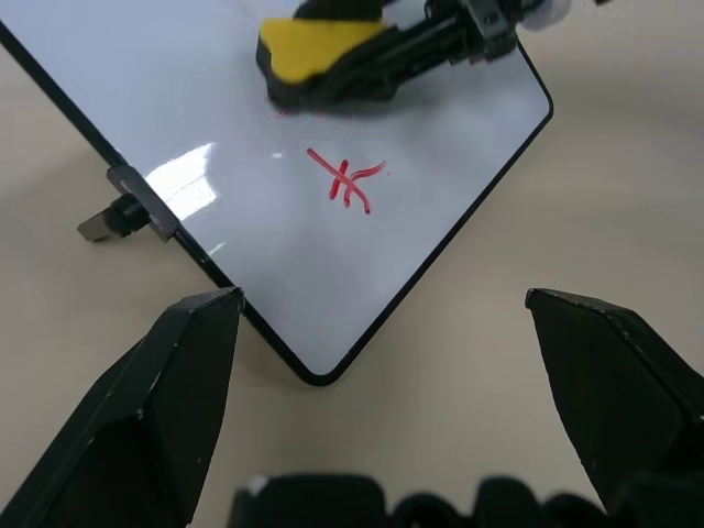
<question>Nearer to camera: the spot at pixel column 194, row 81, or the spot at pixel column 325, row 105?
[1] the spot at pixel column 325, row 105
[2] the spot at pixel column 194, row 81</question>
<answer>2</answer>
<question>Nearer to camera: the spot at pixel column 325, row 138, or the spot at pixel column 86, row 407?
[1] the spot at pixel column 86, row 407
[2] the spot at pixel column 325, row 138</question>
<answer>1</answer>
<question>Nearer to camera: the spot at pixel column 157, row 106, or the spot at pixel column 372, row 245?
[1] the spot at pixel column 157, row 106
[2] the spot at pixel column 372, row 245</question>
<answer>1</answer>
